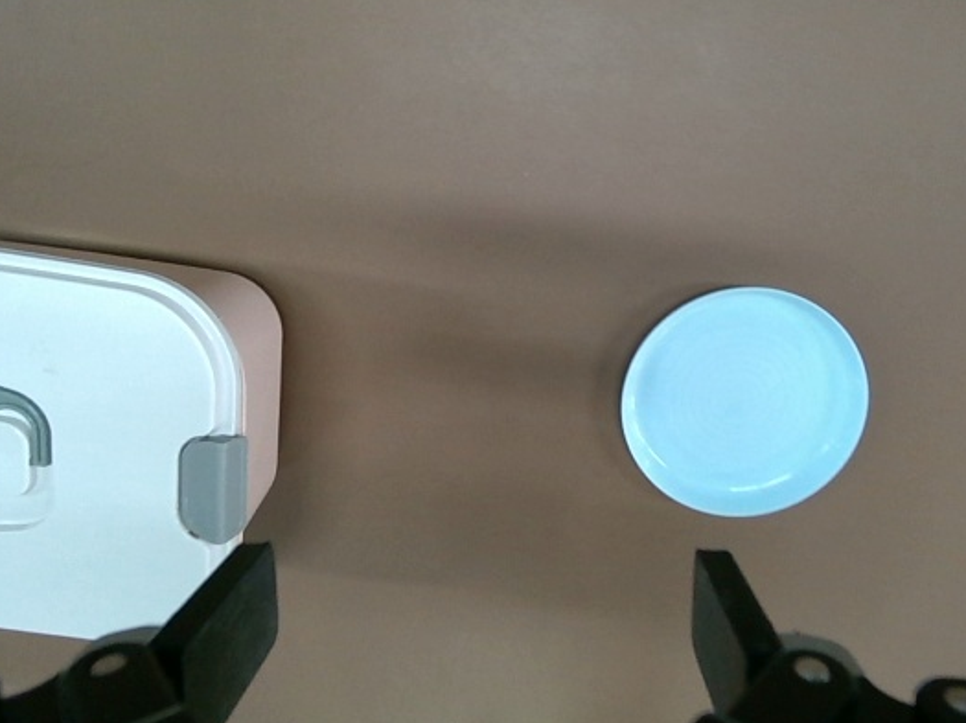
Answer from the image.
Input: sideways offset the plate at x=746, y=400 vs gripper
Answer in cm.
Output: For the plate at x=746, y=400: 17.4cm to the right.
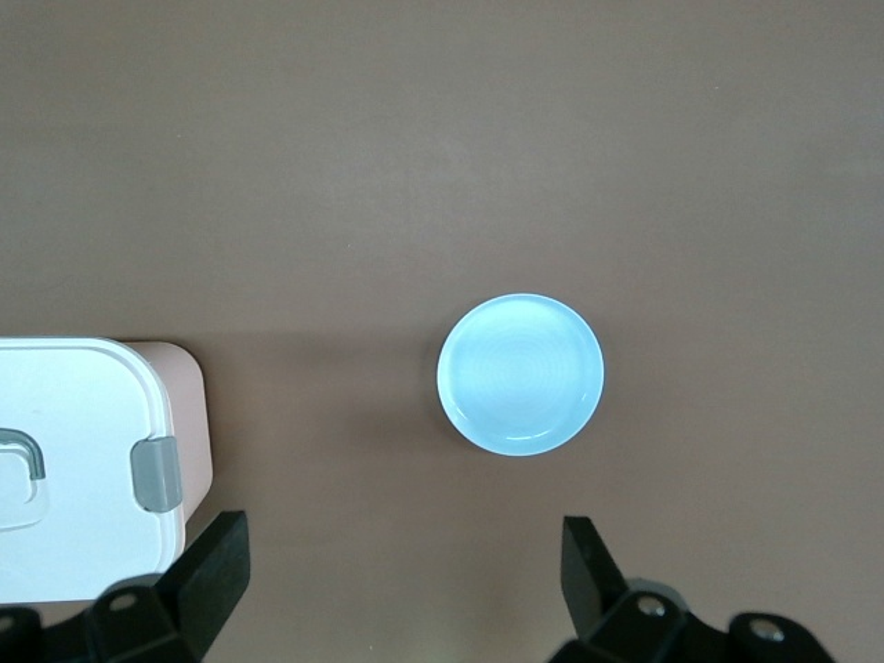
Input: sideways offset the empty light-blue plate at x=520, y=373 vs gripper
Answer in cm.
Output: For the empty light-blue plate at x=520, y=373: 9.9cm to the right.
